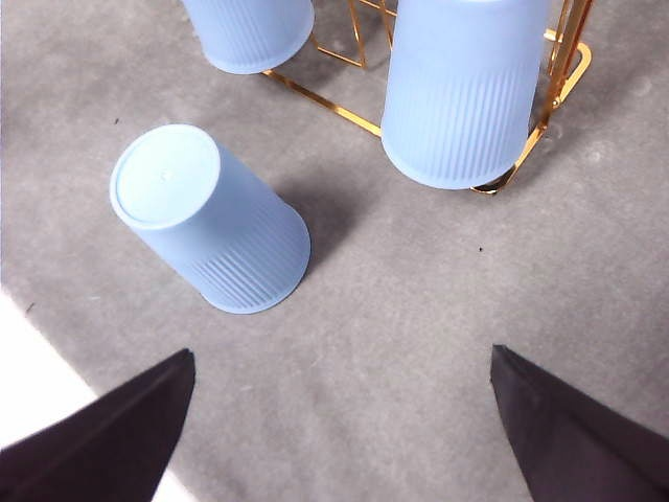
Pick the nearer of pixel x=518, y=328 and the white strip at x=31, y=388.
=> Pixel x=518, y=328.
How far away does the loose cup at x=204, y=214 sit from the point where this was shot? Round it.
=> Around 22 centimetres.
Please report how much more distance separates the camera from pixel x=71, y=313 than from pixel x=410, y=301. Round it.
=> Around 4 centimetres.
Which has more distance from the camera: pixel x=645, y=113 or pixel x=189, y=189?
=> Pixel x=645, y=113.
